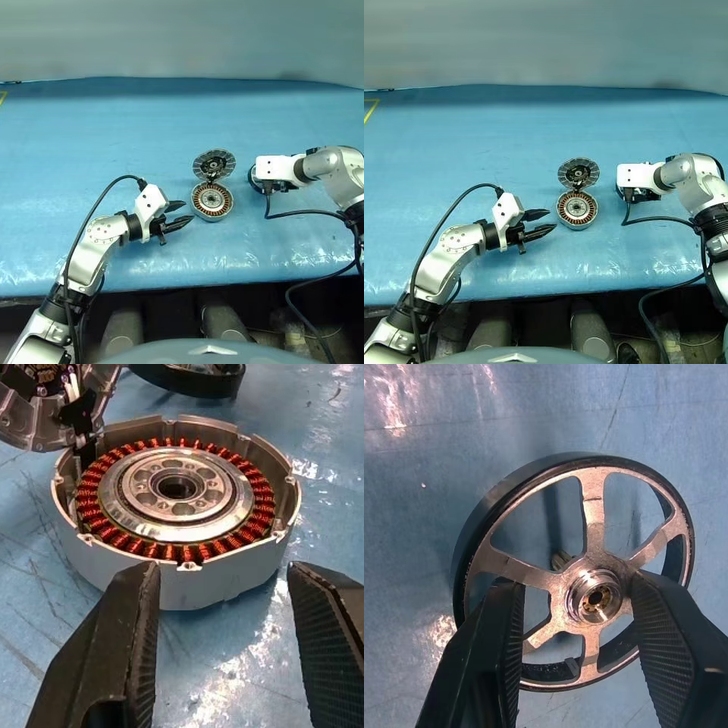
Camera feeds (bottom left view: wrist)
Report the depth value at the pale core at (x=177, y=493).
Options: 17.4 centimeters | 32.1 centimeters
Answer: 17.4 centimeters
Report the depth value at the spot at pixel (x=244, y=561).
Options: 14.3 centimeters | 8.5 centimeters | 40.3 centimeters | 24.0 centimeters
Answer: 14.3 centimeters
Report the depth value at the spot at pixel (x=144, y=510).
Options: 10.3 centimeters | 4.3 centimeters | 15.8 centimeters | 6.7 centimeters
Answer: 15.8 centimeters
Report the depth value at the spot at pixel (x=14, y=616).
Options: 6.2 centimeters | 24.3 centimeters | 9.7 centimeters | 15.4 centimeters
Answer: 15.4 centimeters
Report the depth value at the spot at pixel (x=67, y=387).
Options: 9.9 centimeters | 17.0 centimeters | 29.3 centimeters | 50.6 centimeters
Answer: 17.0 centimeters
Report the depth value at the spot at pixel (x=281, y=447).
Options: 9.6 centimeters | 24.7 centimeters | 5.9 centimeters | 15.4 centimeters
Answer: 24.7 centimeters
